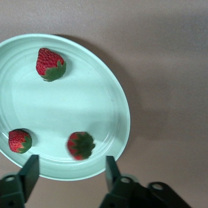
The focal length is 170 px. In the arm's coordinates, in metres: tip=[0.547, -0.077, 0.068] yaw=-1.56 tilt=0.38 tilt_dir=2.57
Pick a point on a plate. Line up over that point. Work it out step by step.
Plate: at (51, 108)
Going straight down, the gripper lands at: (83, 138)
Error right in the image ≈ -0.047 m
Error up in the image ≈ 0.031 m
Image right, in the arm's axes = (cos(yaw), sin(yaw)) = (cos(-1.56), sin(-1.56)) = (0.011, -1.000)
Image up, in the arm's axes = (-sin(yaw), cos(yaw)) = (1.000, 0.011)
Move = error right × image right + error up × image up = -0.047 × (0.011, -1.000) + 0.031 × (1.000, 0.011) = (0.030, 0.047) m
Goal = tip + move = (0.547, -0.077) + (0.030, 0.047) = (0.577, -0.030) m
Distance to move = √(0.030² + 0.047²) = 0.056 m
Lined up already (within 0.02 m)? 0.056 ≥ 0.02, so no
